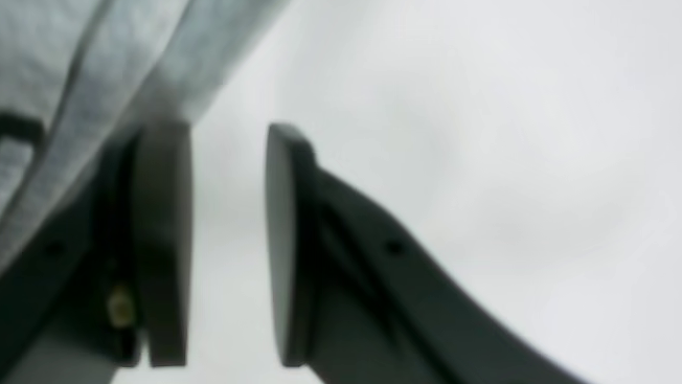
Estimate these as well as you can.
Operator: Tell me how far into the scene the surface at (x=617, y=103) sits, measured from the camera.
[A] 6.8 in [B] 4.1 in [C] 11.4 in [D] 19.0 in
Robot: [A] 6.8 in
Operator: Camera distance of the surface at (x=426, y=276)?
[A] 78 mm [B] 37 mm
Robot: [A] 78 mm
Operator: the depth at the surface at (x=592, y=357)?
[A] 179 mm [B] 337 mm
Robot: [A] 179 mm
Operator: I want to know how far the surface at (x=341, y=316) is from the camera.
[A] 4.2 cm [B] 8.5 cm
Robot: [B] 8.5 cm
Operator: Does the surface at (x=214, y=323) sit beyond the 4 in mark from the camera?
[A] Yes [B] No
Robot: [A] Yes
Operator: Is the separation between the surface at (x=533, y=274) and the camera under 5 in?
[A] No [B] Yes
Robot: [A] No
